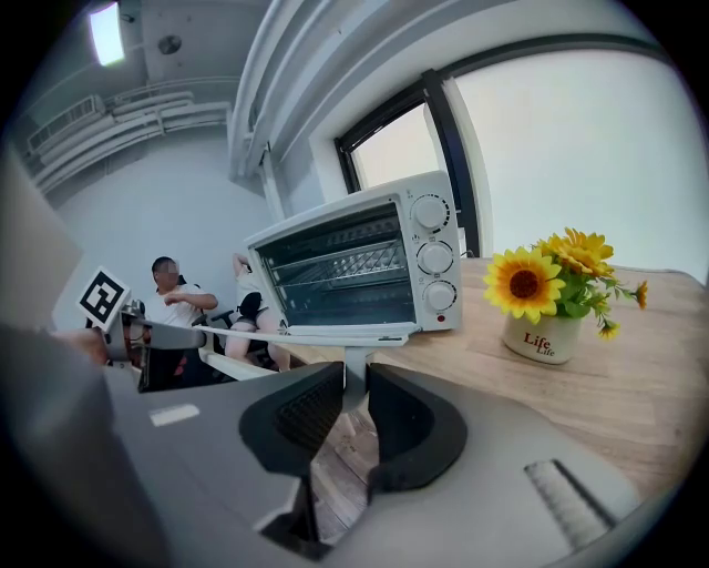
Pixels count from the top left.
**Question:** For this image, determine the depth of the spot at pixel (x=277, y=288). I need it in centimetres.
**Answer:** Around 38.0 centimetres.

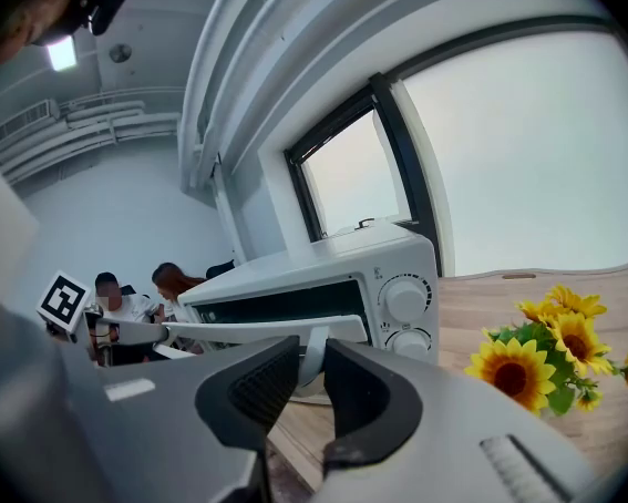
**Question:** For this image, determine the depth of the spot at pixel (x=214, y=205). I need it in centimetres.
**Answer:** Around 185.7 centimetres.

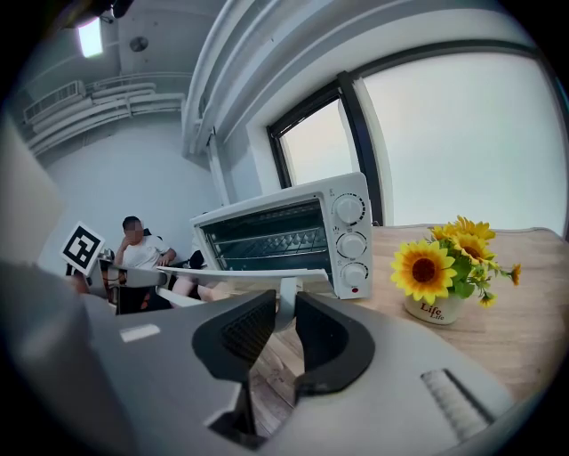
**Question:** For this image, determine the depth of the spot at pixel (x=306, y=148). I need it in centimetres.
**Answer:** Around 115.3 centimetres.

